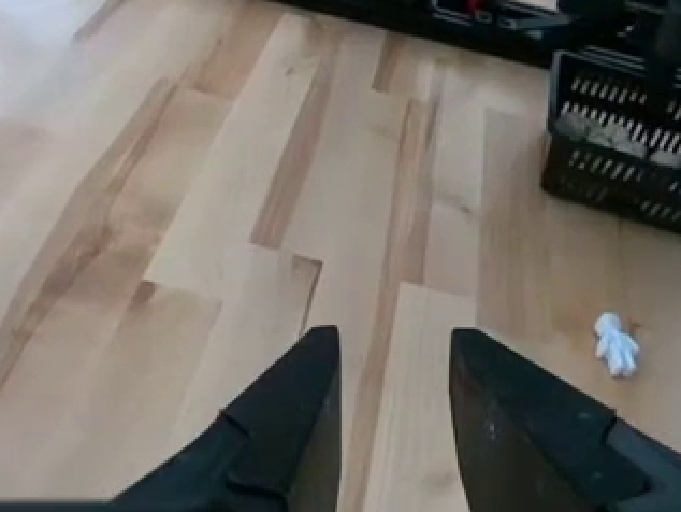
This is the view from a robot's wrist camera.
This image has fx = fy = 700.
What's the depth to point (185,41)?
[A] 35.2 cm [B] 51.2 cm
B
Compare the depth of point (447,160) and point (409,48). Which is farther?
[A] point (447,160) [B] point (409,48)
B
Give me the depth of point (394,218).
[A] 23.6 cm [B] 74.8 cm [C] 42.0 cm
C
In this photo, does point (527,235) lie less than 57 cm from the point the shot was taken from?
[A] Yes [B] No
A
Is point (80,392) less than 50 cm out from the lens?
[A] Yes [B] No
A
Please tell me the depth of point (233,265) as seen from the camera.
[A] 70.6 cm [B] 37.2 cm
B
